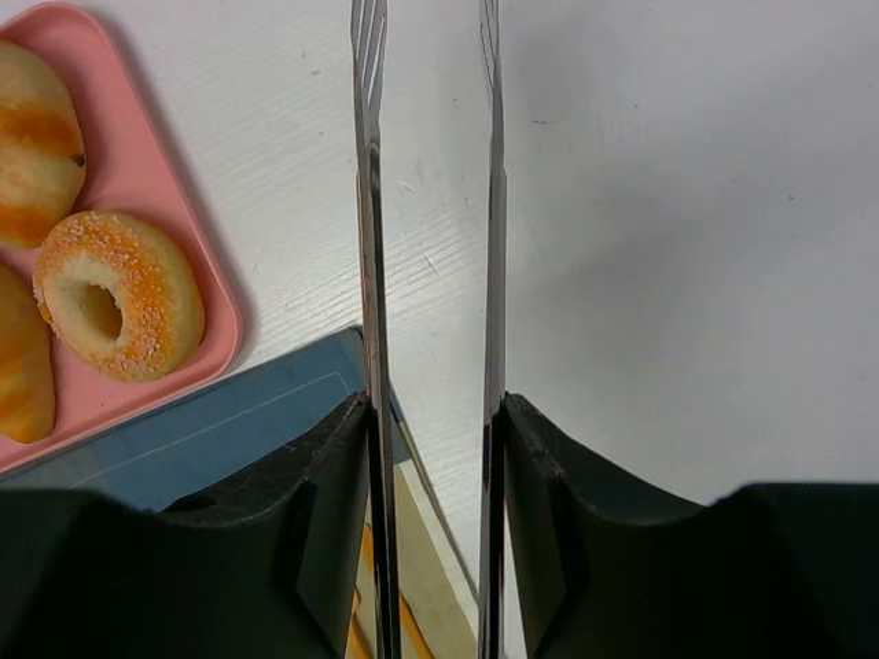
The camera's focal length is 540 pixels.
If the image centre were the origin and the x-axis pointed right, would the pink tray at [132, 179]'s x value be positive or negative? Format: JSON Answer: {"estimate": "negative"}
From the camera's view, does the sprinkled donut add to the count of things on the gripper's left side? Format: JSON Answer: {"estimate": "yes"}
